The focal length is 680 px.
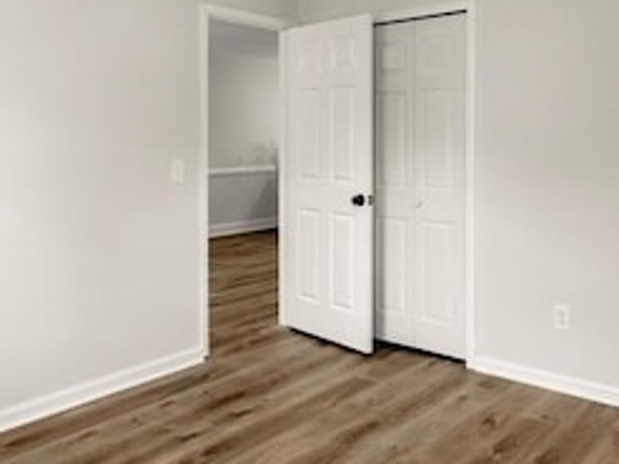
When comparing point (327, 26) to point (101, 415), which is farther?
point (327, 26)

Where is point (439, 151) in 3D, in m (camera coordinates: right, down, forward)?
(0.80, -0.51, 4.16)

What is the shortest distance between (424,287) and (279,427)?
1454 millimetres

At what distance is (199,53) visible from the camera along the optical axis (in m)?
3.95

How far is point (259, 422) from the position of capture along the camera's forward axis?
3.35 meters

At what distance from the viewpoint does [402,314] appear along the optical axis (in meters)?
4.48

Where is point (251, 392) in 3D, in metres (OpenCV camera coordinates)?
(-0.31, 0.82, 3.72)

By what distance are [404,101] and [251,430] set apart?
2.21 meters

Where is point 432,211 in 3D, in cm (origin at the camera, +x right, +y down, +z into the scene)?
(76, -15, 425)

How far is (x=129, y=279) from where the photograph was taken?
3.76m

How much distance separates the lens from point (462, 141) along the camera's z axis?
4056 millimetres

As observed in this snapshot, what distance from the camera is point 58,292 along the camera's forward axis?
11.3 feet

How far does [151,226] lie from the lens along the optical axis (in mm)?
3845

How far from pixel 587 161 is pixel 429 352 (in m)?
1.54

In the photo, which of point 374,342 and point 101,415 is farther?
point 374,342

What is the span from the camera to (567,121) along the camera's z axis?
3542 mm

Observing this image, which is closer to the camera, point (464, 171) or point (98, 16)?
point (98, 16)

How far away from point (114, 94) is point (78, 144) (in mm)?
342

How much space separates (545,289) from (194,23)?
2481 millimetres

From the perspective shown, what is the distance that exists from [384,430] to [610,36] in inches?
86.9

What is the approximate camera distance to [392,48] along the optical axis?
4304 millimetres
